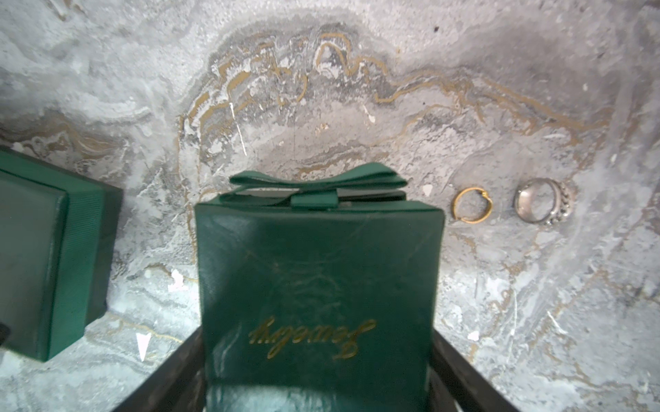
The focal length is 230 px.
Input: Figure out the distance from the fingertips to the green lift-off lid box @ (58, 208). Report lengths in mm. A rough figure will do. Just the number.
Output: 126
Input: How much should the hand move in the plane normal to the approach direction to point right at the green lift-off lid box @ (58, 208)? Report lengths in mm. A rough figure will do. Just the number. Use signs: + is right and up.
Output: (-117, 40)
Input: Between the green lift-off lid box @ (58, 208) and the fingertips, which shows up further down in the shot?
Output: the fingertips
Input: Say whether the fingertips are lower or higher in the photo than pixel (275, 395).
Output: higher
